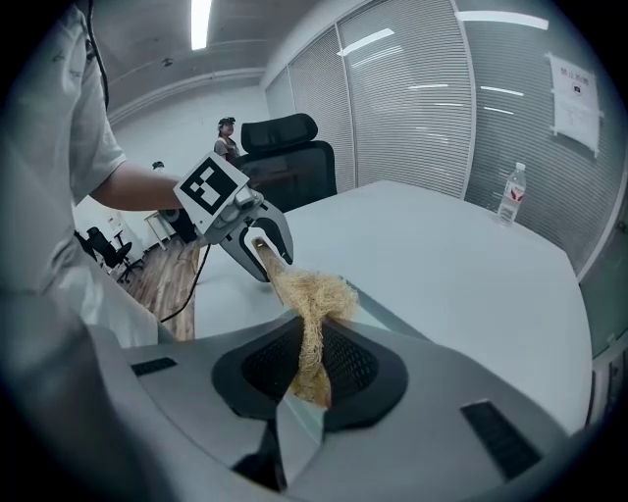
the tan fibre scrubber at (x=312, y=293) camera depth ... 113 millimetres
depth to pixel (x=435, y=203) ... 431 millimetres
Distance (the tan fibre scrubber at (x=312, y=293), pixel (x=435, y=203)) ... 563 millimetres
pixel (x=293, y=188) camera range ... 581 millimetres
